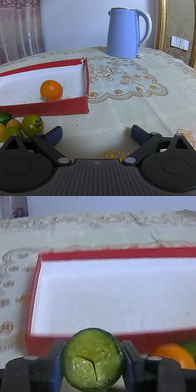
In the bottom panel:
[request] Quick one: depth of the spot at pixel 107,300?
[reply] Approximately 34.4 centimeters.
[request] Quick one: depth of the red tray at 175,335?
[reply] Approximately 24.6 centimeters.
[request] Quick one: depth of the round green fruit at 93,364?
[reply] Approximately 12.3 centimeters.
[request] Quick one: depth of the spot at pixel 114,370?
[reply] Approximately 12.3 centimeters.
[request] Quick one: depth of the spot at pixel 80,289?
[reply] Approximately 36.7 centimeters.
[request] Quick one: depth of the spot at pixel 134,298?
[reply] Approximately 34.9 centimeters.
